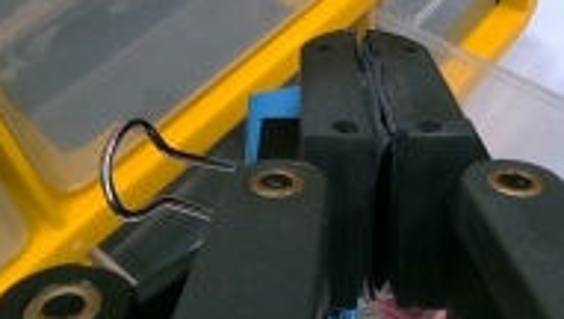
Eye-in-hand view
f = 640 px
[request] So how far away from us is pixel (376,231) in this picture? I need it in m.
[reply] 0.09 m.
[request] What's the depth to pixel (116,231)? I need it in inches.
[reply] 7 in.
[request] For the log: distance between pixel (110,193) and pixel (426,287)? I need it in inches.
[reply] 4 in.
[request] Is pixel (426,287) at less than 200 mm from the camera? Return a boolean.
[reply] True
